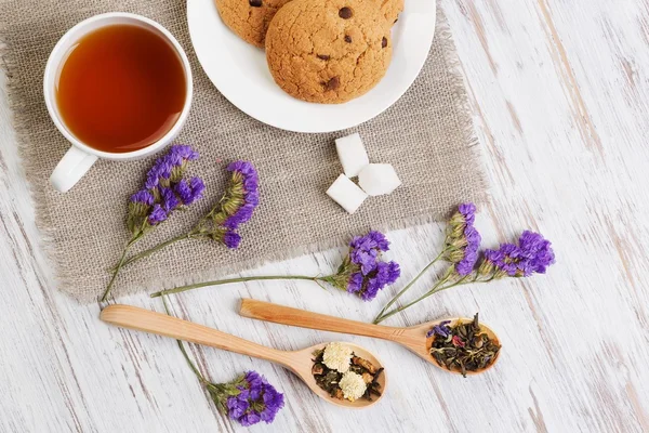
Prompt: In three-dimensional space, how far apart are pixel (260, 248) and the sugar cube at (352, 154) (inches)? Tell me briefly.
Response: Approximately 3.2 in.

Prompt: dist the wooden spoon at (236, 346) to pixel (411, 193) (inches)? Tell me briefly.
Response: Somewhere around 5.7 in.

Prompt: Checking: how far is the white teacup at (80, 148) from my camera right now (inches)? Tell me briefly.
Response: 21.3 in from the camera.

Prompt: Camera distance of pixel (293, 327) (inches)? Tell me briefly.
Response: That's 24.1 in.

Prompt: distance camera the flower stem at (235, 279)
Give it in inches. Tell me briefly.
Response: 23.7 in.

